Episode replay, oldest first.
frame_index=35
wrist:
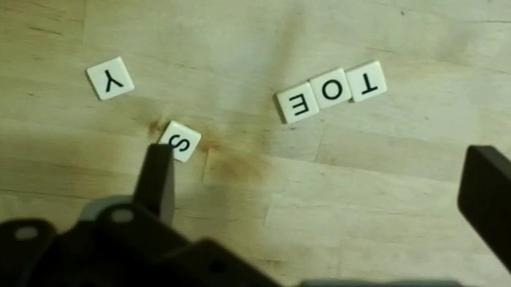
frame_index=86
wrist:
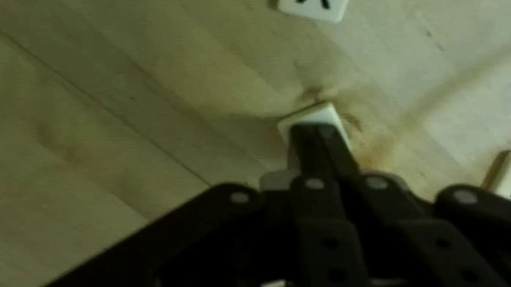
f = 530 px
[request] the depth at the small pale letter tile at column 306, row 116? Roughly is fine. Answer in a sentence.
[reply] It's roughly 17 cm from the lens.
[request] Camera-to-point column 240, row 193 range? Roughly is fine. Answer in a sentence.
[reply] It's roughly 12 cm from the lens.
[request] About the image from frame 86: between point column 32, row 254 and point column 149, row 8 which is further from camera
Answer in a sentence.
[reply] Point column 32, row 254 is further away.
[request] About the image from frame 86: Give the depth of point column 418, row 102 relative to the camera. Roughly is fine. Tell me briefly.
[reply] About 17 cm from the camera.
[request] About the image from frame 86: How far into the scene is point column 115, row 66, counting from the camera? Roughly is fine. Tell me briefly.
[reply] 16 cm, roughly.
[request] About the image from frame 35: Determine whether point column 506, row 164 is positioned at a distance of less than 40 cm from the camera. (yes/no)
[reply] yes
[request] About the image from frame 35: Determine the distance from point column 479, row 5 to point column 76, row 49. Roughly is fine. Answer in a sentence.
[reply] My estimate is 21 cm.
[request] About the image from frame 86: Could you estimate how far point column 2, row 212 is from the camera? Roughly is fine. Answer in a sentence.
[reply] It's roughly 20 cm from the lens.
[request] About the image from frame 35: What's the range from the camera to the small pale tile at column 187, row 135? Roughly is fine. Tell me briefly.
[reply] 29 cm.
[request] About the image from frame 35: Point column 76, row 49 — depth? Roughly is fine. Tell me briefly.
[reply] Around 26 cm.
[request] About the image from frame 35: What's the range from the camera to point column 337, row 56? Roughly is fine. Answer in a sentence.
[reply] Its depth is about 28 cm.
